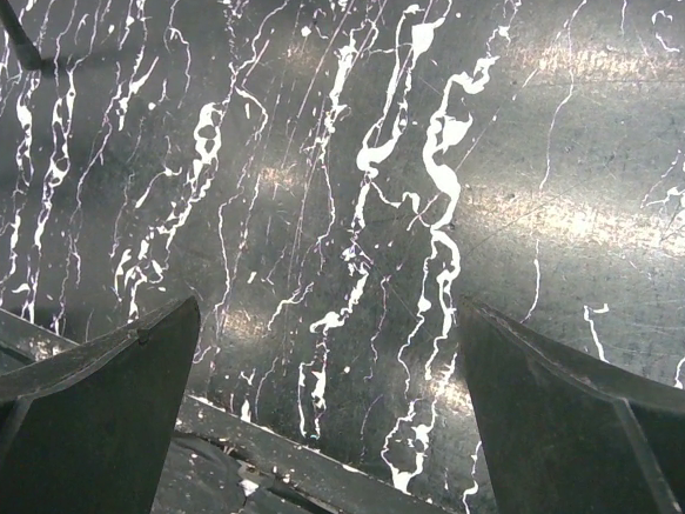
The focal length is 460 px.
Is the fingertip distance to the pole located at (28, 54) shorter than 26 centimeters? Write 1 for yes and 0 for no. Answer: 0
